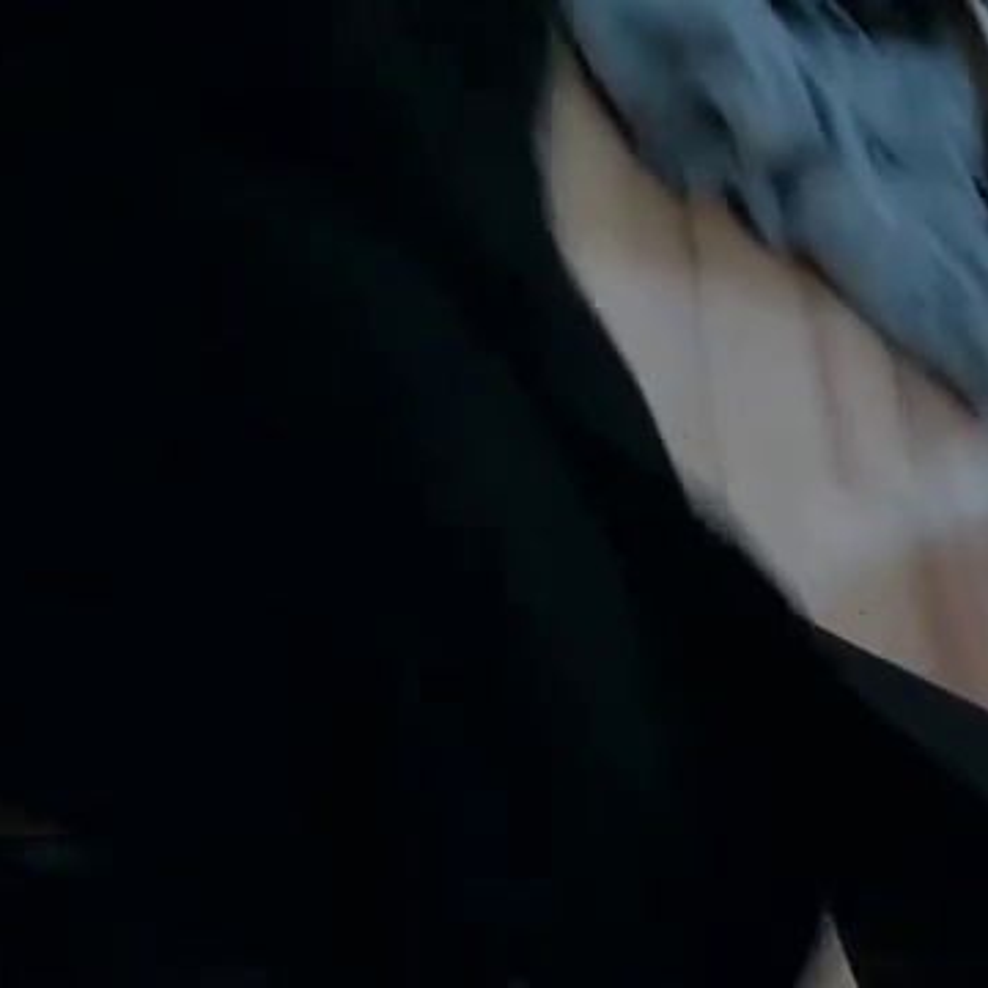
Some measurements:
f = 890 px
Q: What advance is still needed to bring the fingertips level with the dark garment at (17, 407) in cm? Just the number.
A: 3.2
Q: In the wrist-mounted camera's frame, is an up or a down shift needed to point at the dark garment?
A: up
Q: does the tool need to go right to center on the dark garment
A: no
